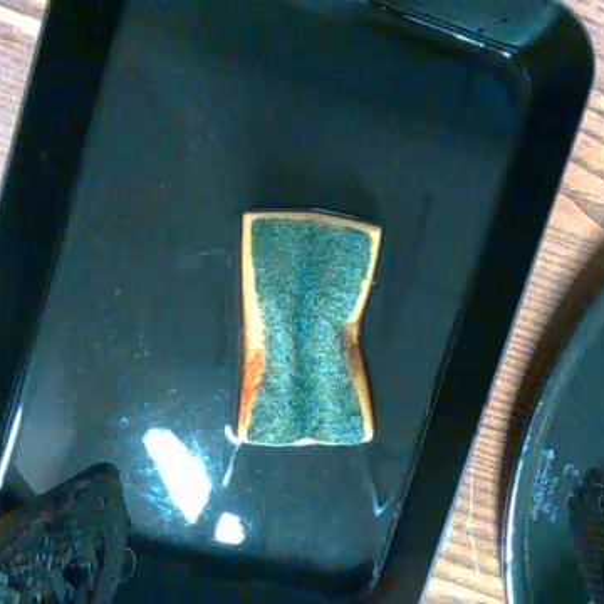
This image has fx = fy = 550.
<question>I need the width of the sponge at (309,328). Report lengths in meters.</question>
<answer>It's about 0.047 m across.</answer>
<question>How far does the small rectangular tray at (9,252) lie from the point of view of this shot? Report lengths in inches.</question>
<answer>7.7 in or so.</answer>
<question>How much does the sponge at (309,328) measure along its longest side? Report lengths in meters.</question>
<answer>That's around 0.095 m.</answer>
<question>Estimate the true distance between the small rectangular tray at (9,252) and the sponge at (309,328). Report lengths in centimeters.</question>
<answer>roughly 11.3 cm</answer>
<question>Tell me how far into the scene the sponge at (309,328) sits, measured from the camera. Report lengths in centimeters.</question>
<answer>I'd estimate 22.0 cm.</answer>
